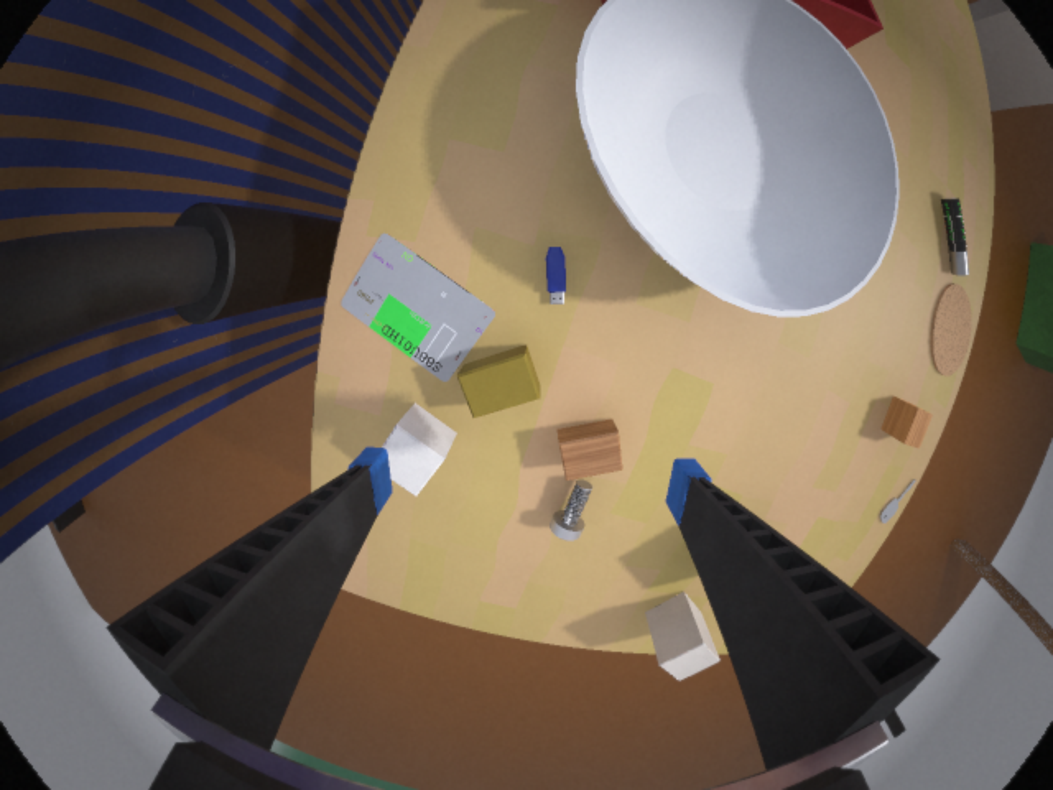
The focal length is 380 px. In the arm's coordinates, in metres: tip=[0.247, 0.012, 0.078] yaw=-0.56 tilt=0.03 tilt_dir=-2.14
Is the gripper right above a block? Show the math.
Block: pixel (499, 382)
Where the gripper would land: (532, 389)
Error right in the picture ≈ -0.018 m
Error up in the picture ≈ 0.011 m
Picture right, in the arm's axes = (cos(yaw), sin(yaw)) = (cos(-0.56), sin(-0.56)) = (0.847, -0.531)
Picture up, in the arm's axes = (-sin(yaw), cos(yaw)) = (0.531, 0.847)
Move = error right · picture right + error up · picture up = -0.018 · (0.847, -0.531) + 0.011 · (0.531, 0.847) = (-0.009, 0.019) m
Target = tip + move = (0.247, 0.012) + (-0.009, 0.019) = (0.238, 0.031) m
Length of the move = √((-0.009)² + 0.019²) = 0.021 m
Lined up (within 0.02 m)? 0.021 ≥ 0.02, so no
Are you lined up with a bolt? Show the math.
Bolt: pixel (570, 519)
Where the gripper would land: (532, 389)
Error right in the picture ≈ 0.027 m
Error up in the picture ≈ -0.083 m
Picture right, in the arm's axes = (cos(yaw), sin(yaw)) = (cos(-0.56), sin(-0.56)) = (0.847, -0.531)
Picture up, in the arm's axes = (-sin(yaw), cos(yaw)) = (0.531, 0.847)
Move = error right · picture right + error up · picture up = 0.027 · (0.847, -0.531) + (-0.083) · (0.531, 0.847) = (-0.021, -0.085) m
Target = tip + move = (0.247, 0.012) + (-0.021, -0.085) = (0.226, -0.073) m
Length of the move = √((-0.021)² + (-0.085)²) = 0.088 m
Lined up (within 0.02 m)? 0.088 ≥ 0.02, so no
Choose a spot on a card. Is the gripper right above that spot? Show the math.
Card: pixel (417, 306)
Where the gripper would land: (532, 389)
Error right in the picture ≈ -0.070 m
Error up in the picture ≈ 0.049 m
Picture right, in the arm's axes = (cos(yaw), sin(yaw)) = (cos(-0.56), sin(-0.56)) = (0.847, -0.531)
Picture up, in the arm's axes = (-sin(yaw), cos(yaw)) = (0.531, 0.847)
Move = error right · picture right + error up · picture up = -0.070 · (0.847, -0.531) + 0.049 · (0.531, 0.847) = (-0.033, 0.079) m
Target = tip + move = (0.247, 0.012) + (-0.033, 0.079) = (0.214, 0.091) m
Length of the move = √((-0.033)² + 0.079²) = 0.086 m
Lined up (within 0.02 m)? 0.086 ≥ 0.02, so no
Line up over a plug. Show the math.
Plug: pixel (556, 275)
Where the gripper would land: (532, 389)
Error right in the picture ≈ 0.011 m
Error up in the picture ≈ 0.068 m
Picture right, in the arm's axes = (cos(yaw), sin(yaw)) = (cos(-0.56), sin(-0.56)) = (0.847, -0.531)
Picture up, in the arm's axes = (-sin(yaw), cos(yaw)) = (0.531, 0.847)
Move = error right · picture right + error up · picture up = 0.011 · (0.847, -0.531) + 0.068 · (0.531, 0.847) = (0.045, 0.052) m
Target = tip + move = (0.247, 0.012) + (0.045, 0.052) = (0.292, 0.064) m
Length of the move = √(0.045² + 0.052²) = 0.069 m
Lined up before the move (within 0.02 m)? 0.069 ≥ 0.02, so no
